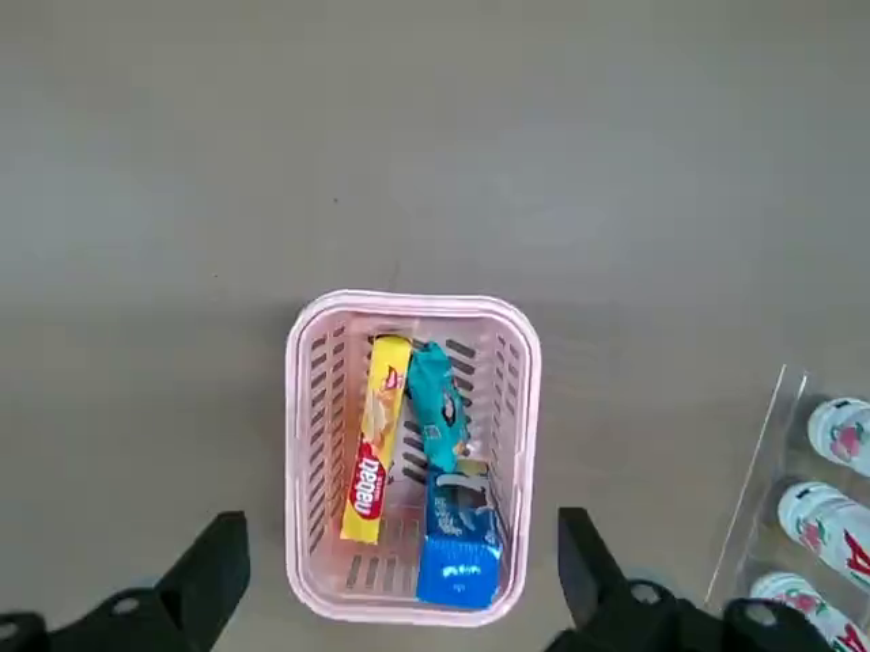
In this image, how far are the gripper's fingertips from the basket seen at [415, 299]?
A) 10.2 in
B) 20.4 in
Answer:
A
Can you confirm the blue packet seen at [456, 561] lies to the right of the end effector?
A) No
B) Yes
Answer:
B
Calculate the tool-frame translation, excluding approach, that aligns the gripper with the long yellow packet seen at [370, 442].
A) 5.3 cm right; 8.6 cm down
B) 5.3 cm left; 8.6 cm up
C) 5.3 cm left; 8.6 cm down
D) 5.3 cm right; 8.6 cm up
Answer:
C
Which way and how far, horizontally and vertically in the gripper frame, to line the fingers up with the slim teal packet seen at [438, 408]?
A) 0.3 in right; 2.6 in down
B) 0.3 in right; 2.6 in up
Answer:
A
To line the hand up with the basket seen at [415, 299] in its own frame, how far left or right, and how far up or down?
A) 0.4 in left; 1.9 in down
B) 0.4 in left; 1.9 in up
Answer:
B
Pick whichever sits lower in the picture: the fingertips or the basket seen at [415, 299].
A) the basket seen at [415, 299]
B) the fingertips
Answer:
B
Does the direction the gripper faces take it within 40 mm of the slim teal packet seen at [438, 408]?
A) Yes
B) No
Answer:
B
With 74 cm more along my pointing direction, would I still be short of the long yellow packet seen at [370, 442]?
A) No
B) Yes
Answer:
A
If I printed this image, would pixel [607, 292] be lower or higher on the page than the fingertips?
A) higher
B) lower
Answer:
A
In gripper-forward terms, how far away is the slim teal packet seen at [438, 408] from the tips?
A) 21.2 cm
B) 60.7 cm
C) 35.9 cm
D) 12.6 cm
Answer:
C
